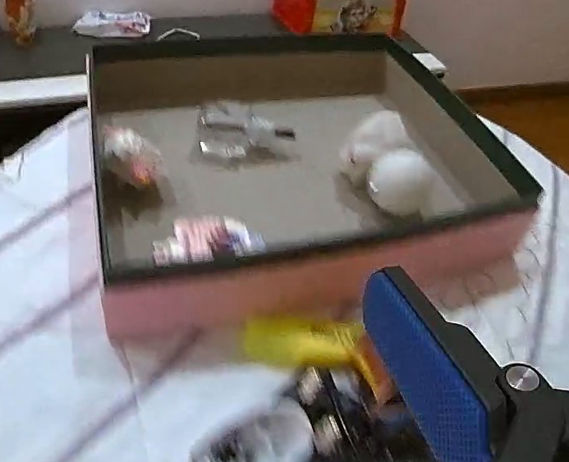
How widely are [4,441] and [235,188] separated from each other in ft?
0.738

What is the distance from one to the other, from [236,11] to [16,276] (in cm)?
124.8

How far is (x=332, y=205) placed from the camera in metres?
0.358

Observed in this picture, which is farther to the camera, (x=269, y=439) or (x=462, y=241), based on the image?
(x=462, y=241)

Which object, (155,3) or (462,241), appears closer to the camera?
(462,241)

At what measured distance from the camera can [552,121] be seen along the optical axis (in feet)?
6.699

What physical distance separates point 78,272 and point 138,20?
1.070m

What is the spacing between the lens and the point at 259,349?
10.57 inches

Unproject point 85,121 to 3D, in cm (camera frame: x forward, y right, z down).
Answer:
(38.4, -16.2, -8.8)

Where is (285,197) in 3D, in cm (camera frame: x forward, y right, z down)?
(35.7, 0.1, -2.3)

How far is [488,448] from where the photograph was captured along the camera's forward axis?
0.073 metres

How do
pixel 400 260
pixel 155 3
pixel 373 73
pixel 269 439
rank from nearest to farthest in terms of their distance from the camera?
pixel 269 439 → pixel 400 260 → pixel 373 73 → pixel 155 3

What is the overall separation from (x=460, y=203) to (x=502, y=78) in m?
1.894

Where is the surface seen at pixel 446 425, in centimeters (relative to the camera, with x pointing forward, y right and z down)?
(8.4, 3.1, 3.6)

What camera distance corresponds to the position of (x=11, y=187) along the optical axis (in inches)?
12.46

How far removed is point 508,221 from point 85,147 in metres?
0.311

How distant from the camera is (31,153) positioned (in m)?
0.346

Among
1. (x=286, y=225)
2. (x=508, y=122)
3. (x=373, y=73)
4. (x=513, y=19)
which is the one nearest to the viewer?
(x=286, y=225)

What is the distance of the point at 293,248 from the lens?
0.251 m

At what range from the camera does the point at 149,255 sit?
300mm

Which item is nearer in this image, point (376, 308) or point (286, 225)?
point (376, 308)

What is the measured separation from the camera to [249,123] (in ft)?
1.226

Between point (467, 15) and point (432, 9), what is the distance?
185mm
